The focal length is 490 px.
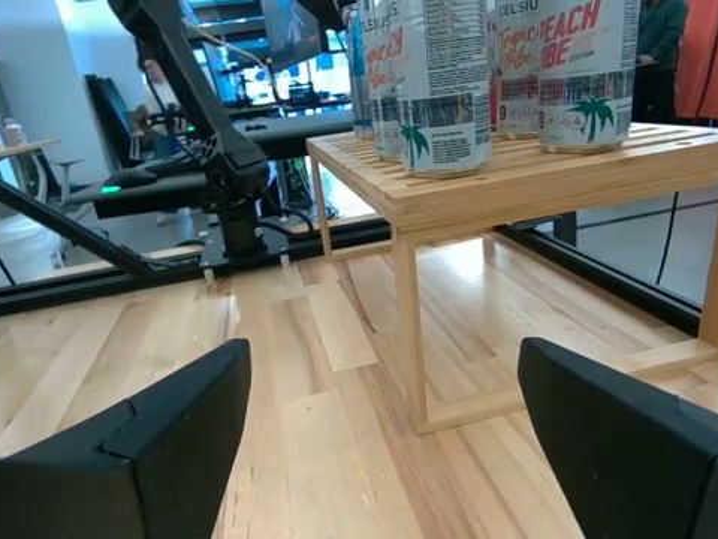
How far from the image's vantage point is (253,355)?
0.463 m

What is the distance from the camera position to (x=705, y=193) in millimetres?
3579

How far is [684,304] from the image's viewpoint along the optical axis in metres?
0.424

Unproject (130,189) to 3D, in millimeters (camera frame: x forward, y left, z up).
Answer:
(1086, 522, 183)

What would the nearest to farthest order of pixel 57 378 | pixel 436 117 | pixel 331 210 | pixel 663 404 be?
pixel 663 404, pixel 436 117, pixel 57 378, pixel 331 210

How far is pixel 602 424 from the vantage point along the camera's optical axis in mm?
79

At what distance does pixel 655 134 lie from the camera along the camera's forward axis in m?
0.353

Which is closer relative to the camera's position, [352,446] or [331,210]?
[352,446]

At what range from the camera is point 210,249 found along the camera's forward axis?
70.8cm

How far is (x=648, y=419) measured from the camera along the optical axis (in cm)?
6.9

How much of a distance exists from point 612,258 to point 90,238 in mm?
2742

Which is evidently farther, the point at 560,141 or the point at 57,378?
the point at 57,378

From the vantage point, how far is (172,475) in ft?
0.222

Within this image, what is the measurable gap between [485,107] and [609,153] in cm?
8.9

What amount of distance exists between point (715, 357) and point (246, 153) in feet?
1.806

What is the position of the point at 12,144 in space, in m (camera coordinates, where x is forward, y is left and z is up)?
(2.648, 1.959, 0.707)

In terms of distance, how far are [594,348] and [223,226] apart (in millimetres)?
489

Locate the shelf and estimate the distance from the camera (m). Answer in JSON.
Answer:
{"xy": [543, 172], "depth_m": 0.287}
